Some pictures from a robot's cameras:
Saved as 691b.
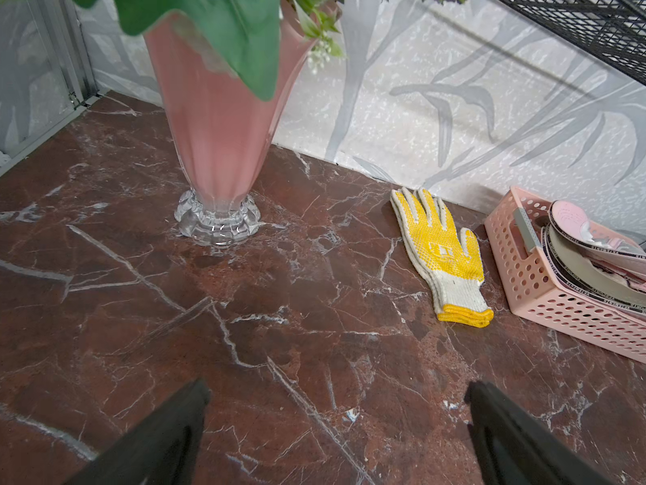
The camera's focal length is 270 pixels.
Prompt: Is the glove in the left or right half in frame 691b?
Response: right

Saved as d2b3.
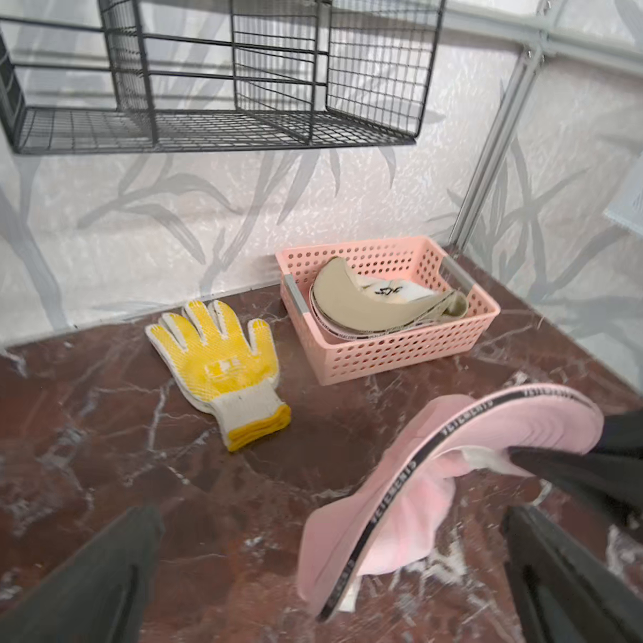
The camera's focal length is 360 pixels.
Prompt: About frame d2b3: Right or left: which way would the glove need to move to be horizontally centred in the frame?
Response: right

